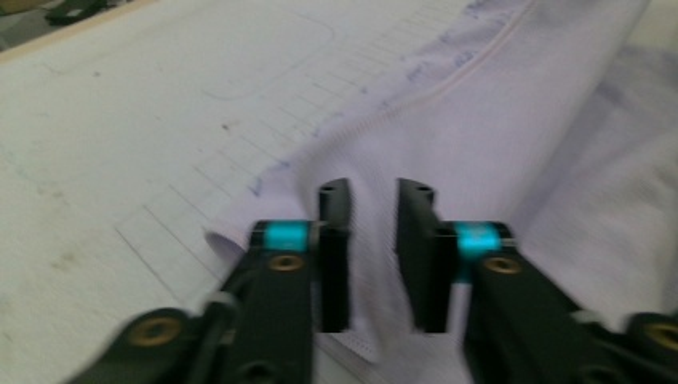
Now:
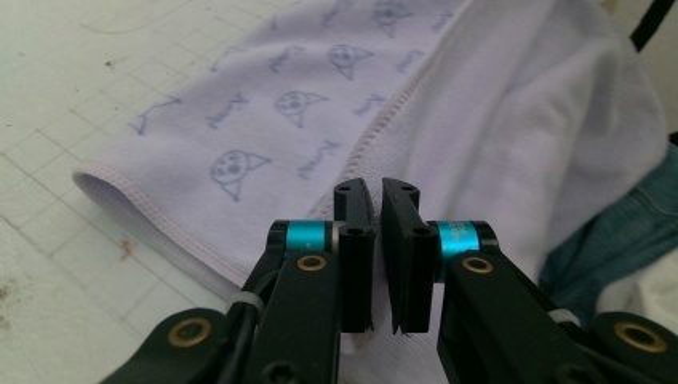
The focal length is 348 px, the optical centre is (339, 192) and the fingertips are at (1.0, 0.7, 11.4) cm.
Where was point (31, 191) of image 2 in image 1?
[166, 241]
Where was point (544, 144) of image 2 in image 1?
[652, 219]
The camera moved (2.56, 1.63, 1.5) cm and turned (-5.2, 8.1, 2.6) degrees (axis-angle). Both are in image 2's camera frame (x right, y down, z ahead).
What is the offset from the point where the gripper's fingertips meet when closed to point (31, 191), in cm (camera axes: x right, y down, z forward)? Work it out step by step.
Same point in image 1: (166, 241)
Lens distortion: small
Without the rotation = (166, 241) rotated by (5.2, -8.1, -2.6) degrees = (104, 221)
Shift in x = 104 - 31 = 73 px
Pixels from centre = 104 - 339 = -235 px
Depth = (focal length * move right - pixels from centre * move ahead) / shift = (348 * 2.56 - (-235) * 1.5) / 73 = (890.88 - (-352.5)) / 73 = 1243.38 / 73 = 17.0 cm
Right of the camera ~ -15.2 cm
Down from the camera ~ 0.0 cm
From the fingertips = (right, down, depth) - fingertips = (-15.2, 0.0, 17.0) - (1.0, 0.7, 11.4) = (-16.2, -0.7, 5.6) cm
Between the fingers? no
